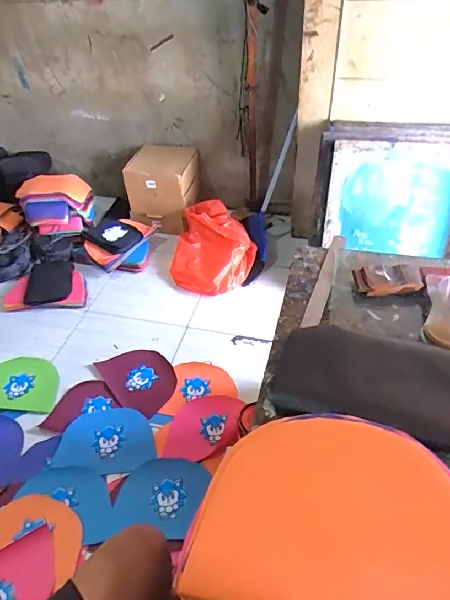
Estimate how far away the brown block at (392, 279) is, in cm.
70.3
